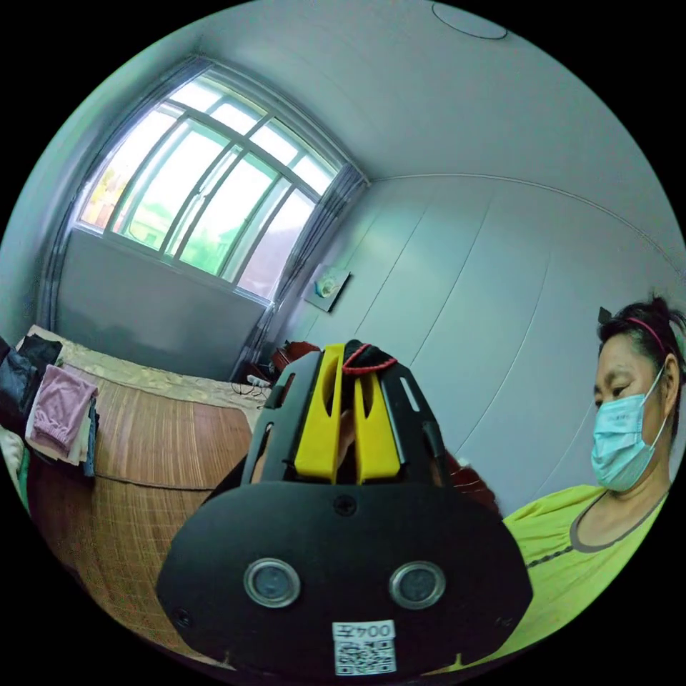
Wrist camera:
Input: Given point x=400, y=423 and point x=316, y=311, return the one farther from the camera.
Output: Point x=316, y=311
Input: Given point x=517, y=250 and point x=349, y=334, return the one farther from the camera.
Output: Point x=349, y=334
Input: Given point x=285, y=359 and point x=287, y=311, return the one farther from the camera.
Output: Point x=287, y=311
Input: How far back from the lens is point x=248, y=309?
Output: Approx. 2.61 meters
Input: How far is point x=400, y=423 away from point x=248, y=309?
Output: Approx. 2.95 meters
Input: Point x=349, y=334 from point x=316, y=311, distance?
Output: Approx. 0.72 meters
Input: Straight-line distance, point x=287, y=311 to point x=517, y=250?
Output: Approx. 3.01 meters
